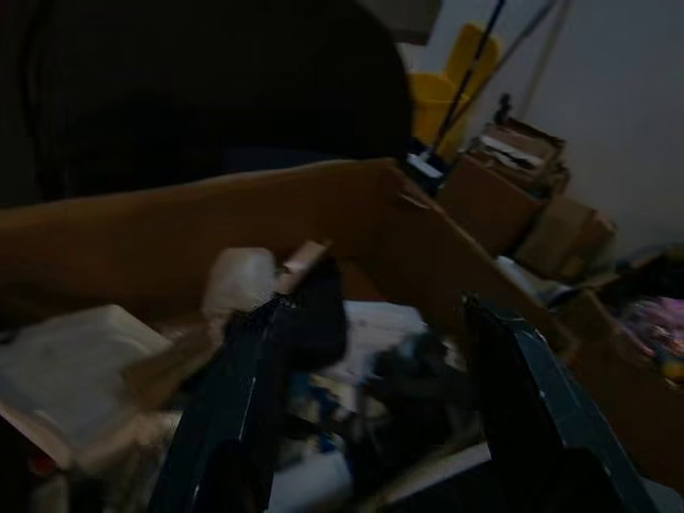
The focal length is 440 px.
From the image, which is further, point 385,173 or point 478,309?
point 385,173

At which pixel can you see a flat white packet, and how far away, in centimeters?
(64, 368), 32.7 centimeters

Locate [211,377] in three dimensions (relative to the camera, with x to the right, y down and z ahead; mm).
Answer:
(-24, 22, 78)

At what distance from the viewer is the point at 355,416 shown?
40.2 cm

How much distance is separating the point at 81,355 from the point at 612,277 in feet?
3.29

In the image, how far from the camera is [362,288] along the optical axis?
1.961 ft

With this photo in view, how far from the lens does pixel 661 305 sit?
2.868ft

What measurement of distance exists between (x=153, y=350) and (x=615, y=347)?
83.8 cm

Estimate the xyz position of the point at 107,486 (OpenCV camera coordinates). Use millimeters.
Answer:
(-166, 160, 301)

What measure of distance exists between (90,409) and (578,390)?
0.34m

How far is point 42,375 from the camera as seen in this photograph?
0.32m

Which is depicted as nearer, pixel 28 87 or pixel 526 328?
pixel 526 328

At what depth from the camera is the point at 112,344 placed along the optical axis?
35.7 centimetres

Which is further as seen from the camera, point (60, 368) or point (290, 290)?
point (290, 290)

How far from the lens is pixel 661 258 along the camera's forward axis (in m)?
1.02

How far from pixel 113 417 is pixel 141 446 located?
3.0 centimetres

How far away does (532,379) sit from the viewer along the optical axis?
7.8 centimetres

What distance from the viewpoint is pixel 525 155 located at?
1162 mm
